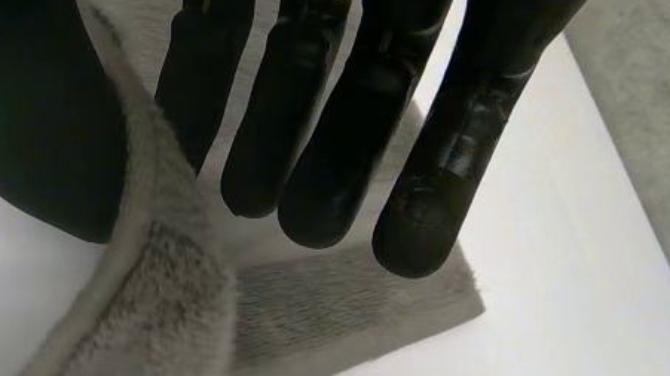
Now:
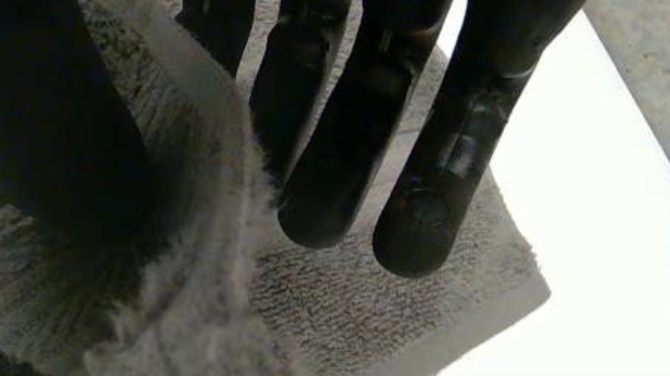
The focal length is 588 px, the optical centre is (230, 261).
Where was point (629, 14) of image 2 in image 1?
[617, 76]
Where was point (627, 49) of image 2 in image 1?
[614, 106]
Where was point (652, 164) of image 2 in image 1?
[625, 209]
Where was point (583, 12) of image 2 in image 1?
[578, 70]
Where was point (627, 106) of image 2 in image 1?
[609, 156]
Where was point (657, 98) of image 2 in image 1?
[636, 152]
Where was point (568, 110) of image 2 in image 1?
[549, 158]
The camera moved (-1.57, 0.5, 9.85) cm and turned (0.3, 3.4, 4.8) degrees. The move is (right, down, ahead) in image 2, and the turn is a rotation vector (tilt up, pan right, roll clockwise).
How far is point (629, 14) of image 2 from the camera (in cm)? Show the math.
Same point in image 1: (617, 76)
Lens distortion: small
With the camera's turn undone = (617, 76) rotated by (-0.3, -3.4, -4.8) degrees = (552, 57)
Disparity in x = 552 - 629 = -77 px
Pixels from centre = 552 - 230 = 322 px
Depth = (focal length · move right - pixels from centre · move ahead) / disparity = (588 · (-1.57) - 322 · 9.85) / (-77) = (-923.16 - 3171.7) / (-77) = -4094.86 / (-77) = 53.2 cm
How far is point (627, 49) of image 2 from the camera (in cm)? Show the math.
Same point in image 1: (614, 106)
Lens distortion: small
With the camera's turn undone = (614, 106) rotated by (-0.3, -3.4, -4.8) degrees = (552, 86)
Disparity in x = 552 - 627 = -75 px
Pixels from centre = 552 - 230 = 322 px
Depth = (focal length · move right - pixels from centre · move ahead) / disparity = (588 · (-1.57) - 322 · 9.85) / (-75) = (-923.16 - 3171.7) / (-75) = -4094.86 / (-75) = 54.6 cm
